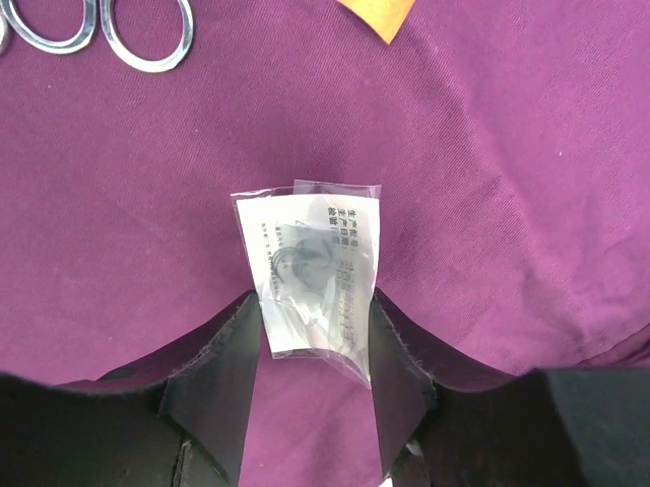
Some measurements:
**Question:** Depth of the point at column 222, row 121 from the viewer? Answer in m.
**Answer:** 0.131 meters

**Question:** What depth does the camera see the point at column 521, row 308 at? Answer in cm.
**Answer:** 16.9 centimeters

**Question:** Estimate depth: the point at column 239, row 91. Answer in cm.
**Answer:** 12.8 centimeters

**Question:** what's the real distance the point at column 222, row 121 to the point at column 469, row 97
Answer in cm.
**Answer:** 8.2 centimeters

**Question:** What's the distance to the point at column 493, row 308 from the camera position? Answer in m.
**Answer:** 0.168 meters

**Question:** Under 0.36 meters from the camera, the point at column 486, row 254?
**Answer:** Yes

